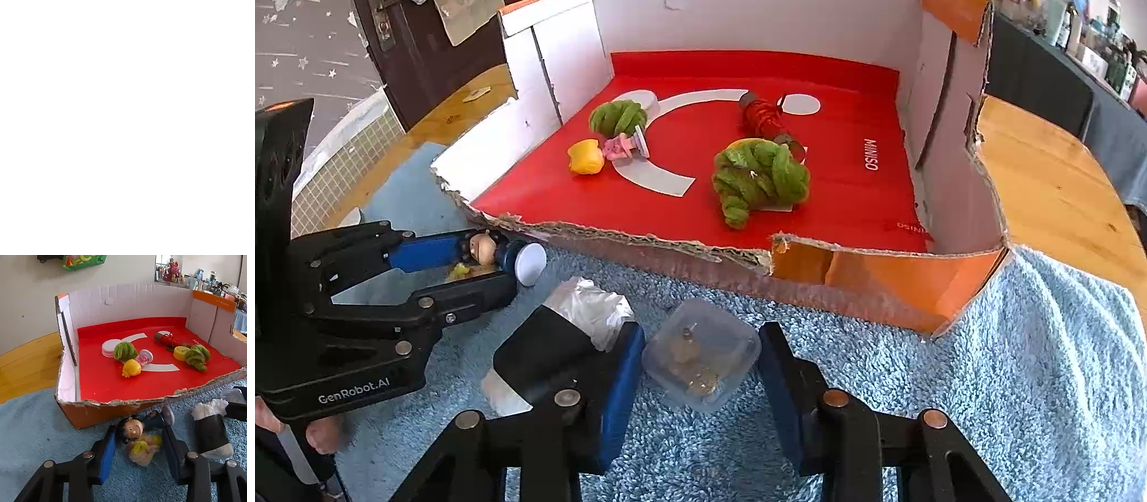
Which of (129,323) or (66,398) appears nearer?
(66,398)

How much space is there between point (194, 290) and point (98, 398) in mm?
312

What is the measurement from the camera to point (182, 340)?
252 millimetres

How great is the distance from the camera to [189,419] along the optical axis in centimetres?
12.5

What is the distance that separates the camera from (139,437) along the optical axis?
10.6cm

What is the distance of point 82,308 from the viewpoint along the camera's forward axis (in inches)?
9.07

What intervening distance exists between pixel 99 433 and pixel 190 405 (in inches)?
4.04

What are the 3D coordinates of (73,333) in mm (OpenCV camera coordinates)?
(-95, -85, 235)

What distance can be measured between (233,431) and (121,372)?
6.26 inches

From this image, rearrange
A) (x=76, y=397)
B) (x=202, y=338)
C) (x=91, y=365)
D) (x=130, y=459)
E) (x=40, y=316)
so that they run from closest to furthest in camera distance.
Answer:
(x=130, y=459), (x=76, y=397), (x=91, y=365), (x=202, y=338), (x=40, y=316)

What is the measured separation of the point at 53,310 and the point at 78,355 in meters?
1.088

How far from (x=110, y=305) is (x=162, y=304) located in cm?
11.2

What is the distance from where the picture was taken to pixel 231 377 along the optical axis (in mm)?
104

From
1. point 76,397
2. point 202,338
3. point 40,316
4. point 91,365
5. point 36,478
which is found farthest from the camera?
point 40,316

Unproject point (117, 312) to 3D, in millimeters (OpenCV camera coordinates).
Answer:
(-15, -135, 257)

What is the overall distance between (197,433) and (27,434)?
185mm

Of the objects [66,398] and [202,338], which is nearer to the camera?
[66,398]

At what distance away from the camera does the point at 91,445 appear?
114 millimetres

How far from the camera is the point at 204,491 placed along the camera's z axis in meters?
0.034

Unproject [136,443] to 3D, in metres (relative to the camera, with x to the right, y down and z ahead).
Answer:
(0.010, 0.052, 0.100)

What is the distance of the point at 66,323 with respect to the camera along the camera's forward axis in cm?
17.2

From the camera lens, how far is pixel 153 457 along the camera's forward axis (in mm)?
101

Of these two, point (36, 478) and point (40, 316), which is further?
point (40, 316)
